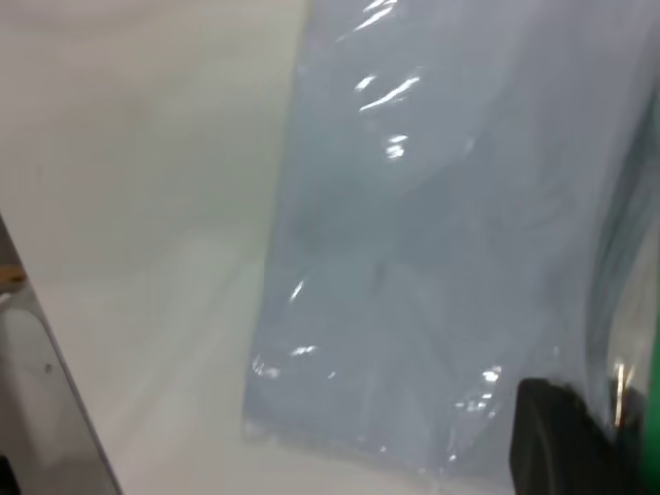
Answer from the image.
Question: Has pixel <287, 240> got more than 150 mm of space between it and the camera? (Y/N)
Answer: Y.

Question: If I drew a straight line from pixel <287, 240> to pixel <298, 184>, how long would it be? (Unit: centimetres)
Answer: 2.6 cm.

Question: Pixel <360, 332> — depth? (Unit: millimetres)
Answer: 270 mm.

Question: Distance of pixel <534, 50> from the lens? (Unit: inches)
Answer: 10.1 in.

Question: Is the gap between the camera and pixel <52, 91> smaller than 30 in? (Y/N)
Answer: Y.

